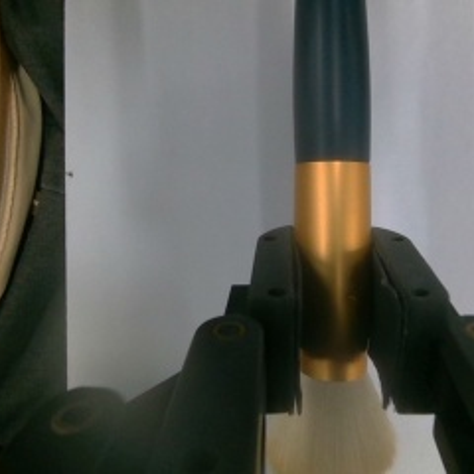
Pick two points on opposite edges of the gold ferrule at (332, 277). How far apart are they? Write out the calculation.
Real size ≈ 4.0 cm
Opposite edges: (332, 162), (332, 380)
Size in pixels = 380 - 162 = 218 px
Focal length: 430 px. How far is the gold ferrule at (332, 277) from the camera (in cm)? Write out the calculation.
Depth = focal length * real size / size in pixels = 430 * 4.0 / 218 = 7.9 cm
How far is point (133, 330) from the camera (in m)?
0.174
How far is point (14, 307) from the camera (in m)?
0.235
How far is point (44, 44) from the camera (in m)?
0.244
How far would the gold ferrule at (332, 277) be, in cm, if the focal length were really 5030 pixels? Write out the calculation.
Depth = focal length * real size / size in pixels = 5030 * 4.0 / 218 = 92.3 cm
